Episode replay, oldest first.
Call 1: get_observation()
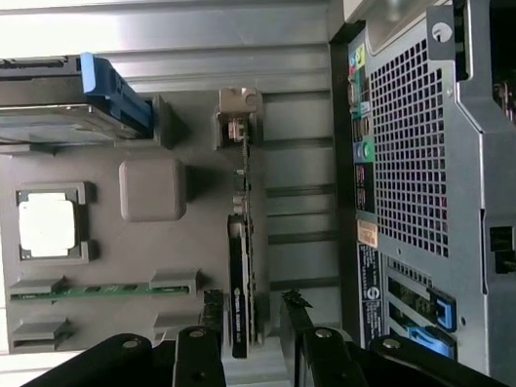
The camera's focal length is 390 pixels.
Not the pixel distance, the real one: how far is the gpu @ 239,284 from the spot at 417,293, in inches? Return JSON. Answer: {"estimate_in": 4.3}
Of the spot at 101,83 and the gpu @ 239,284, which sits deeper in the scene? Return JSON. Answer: {"estimate": "gpu @ 239,284"}
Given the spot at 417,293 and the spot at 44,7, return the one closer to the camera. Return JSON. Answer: {"estimate": "spot at 417,293"}
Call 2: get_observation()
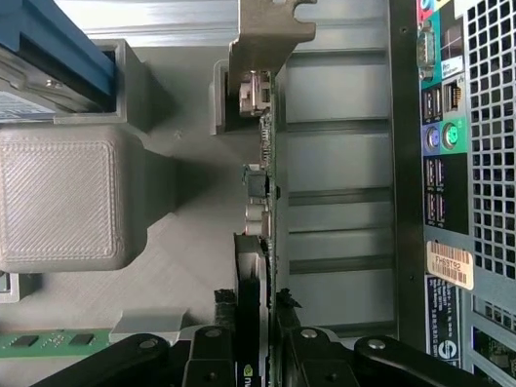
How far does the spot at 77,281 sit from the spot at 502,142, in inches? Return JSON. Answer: {"estimate_in": 8.4}
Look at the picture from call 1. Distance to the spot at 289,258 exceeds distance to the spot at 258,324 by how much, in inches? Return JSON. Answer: {"estimate_in": 1.8}
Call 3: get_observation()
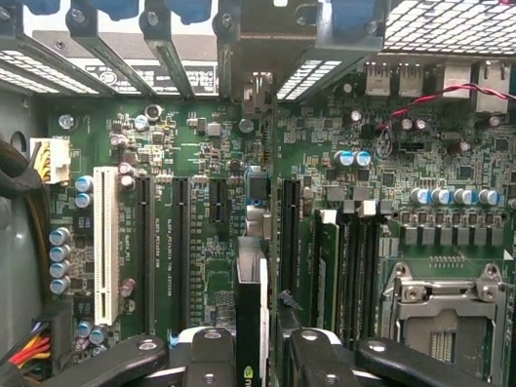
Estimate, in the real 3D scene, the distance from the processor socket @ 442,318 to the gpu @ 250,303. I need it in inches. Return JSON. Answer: {"estimate_in": 6.5}
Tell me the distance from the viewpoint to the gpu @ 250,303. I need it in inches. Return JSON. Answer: {"estimate_in": 4.8}
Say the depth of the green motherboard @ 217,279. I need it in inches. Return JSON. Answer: {"estimate_in": 8.8}
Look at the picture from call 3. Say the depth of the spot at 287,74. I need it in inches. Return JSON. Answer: {"estimate_in": 5.6}
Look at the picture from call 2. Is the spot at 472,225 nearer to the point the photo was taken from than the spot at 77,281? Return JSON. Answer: {"estimate": true}
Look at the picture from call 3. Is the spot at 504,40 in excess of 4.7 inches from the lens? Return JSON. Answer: {"estimate": true}
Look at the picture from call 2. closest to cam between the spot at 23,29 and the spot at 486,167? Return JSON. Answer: {"estimate": "spot at 23,29"}
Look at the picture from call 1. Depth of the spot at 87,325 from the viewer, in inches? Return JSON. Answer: {"estimate_in": 12.3}
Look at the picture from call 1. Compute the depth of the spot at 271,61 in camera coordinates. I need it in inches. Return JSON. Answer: {"estimate_in": 12.7}
